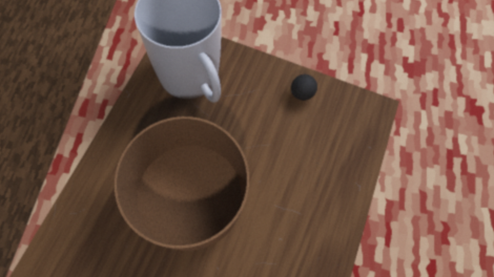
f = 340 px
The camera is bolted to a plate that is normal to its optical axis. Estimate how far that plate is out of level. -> ~21 deg
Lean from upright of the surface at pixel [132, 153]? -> ~1 deg
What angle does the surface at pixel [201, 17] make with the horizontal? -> ~88 deg
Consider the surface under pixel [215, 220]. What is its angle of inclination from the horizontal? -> ~0 deg
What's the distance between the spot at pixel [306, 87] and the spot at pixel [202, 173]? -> ~172 millimetres
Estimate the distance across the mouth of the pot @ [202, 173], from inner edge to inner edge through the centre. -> ~129 millimetres
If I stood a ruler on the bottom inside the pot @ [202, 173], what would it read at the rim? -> ~82 millimetres
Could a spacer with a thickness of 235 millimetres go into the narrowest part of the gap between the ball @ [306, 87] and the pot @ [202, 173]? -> no
